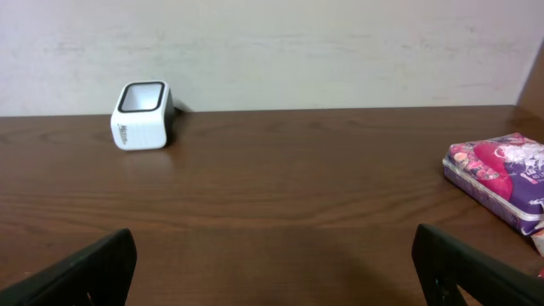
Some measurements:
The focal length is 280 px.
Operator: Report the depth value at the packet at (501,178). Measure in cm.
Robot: 31.5 cm
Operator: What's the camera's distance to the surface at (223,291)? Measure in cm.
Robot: 25.2 cm
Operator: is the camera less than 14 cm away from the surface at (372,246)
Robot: no
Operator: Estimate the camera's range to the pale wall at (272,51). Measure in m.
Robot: 0.527 m
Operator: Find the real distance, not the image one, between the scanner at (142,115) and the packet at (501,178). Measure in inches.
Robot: 19.5 in
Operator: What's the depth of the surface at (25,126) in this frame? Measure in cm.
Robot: 56.3 cm
